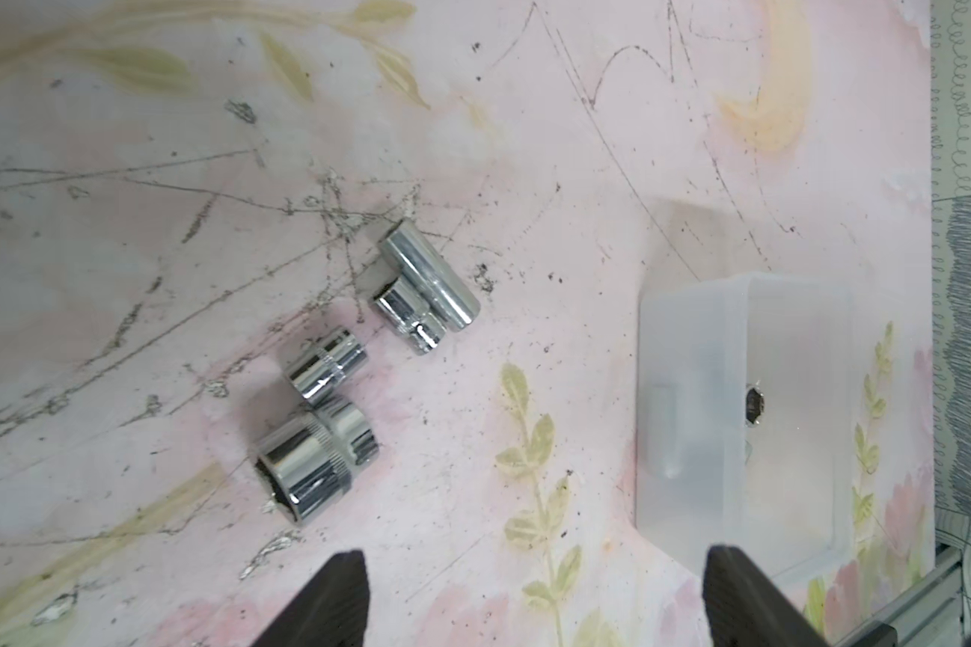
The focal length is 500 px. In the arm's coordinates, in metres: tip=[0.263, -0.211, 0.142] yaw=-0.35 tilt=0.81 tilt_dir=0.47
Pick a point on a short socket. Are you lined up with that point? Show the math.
Short socket: at (318, 372)
Where the gripper would land if lowered straight down: (370, 470)
Gap right in the picture ≈ -0.016 m
Gap up in the picture ≈ 0.032 m
Picture right, in the arm's axes = (cos(yaw), sin(yaw)) = (cos(-0.35), sin(-0.35)) = (0.939, -0.343)
Picture up, in the arm's axes = (-sin(yaw), cos(yaw)) = (0.343, 0.939)
Move = gap right × picture right + gap up × picture up = -0.016 × (0.939, -0.343) + 0.032 × (0.343, 0.939) = (-0.004, 0.036) m
Target = tip + move = (0.263, -0.211) + (-0.004, 0.036) = (0.259, -0.175) m
Distance to move = √((-0.004)² + 0.036²) = 0.036 m
Lined up (within 0.02 m)? 0.036 ≥ 0.02, so no
